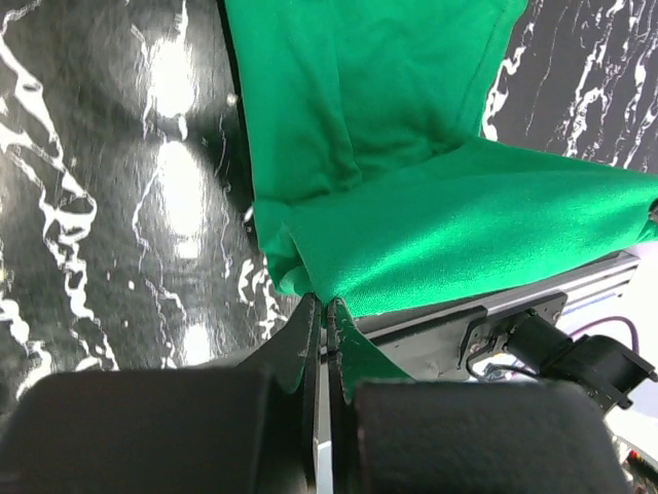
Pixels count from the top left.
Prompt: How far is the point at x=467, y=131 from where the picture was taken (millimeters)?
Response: about 322 millimeters

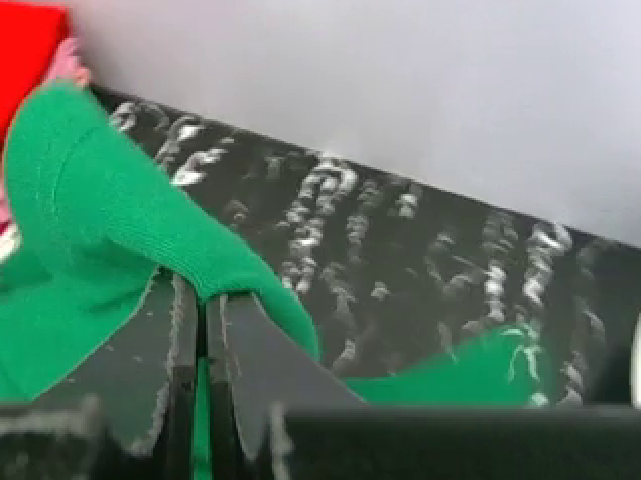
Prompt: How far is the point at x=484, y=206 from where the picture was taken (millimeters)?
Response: about 789 millimeters

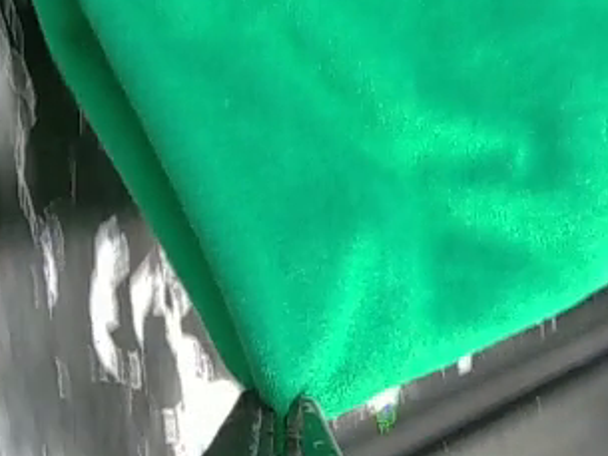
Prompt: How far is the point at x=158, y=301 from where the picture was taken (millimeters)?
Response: about 196 millimeters

